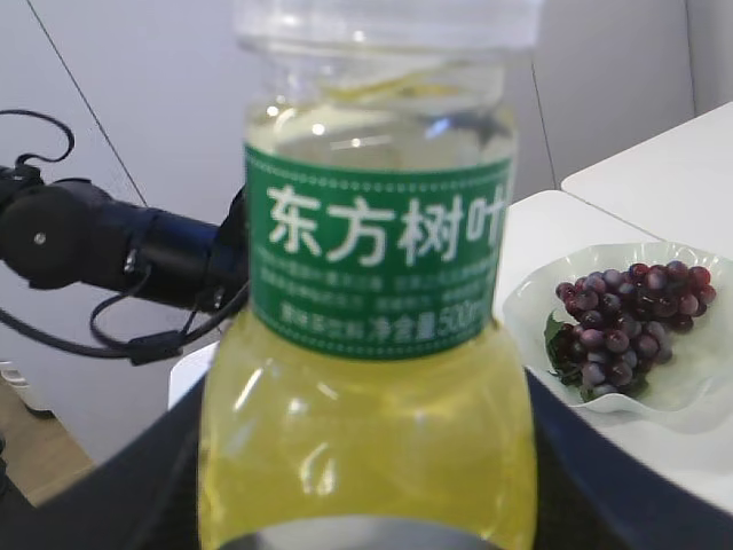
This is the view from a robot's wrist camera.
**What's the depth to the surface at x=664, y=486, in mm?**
I'd say 72 mm.

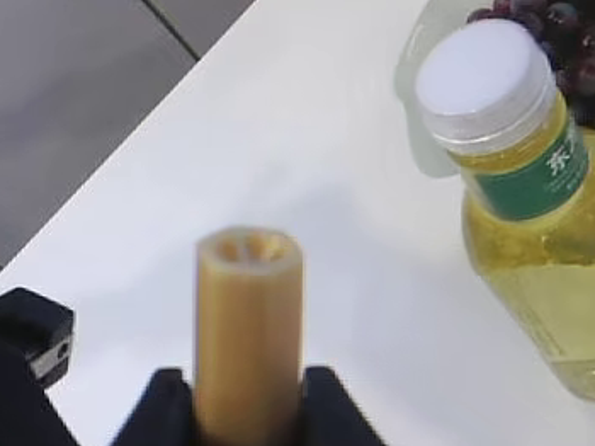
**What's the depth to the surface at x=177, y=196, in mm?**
I'd say 657 mm.

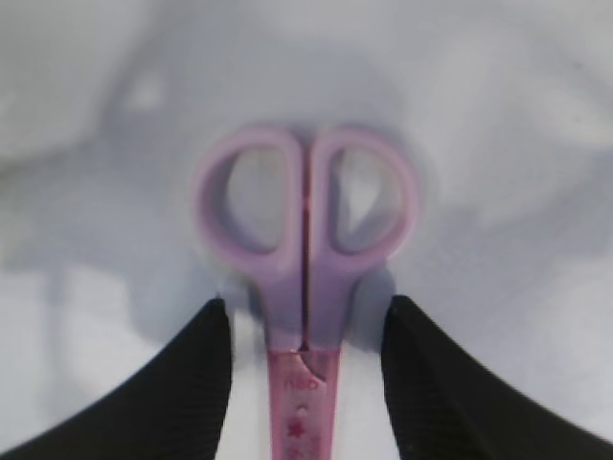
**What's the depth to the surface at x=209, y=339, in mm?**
I'd say 95 mm.

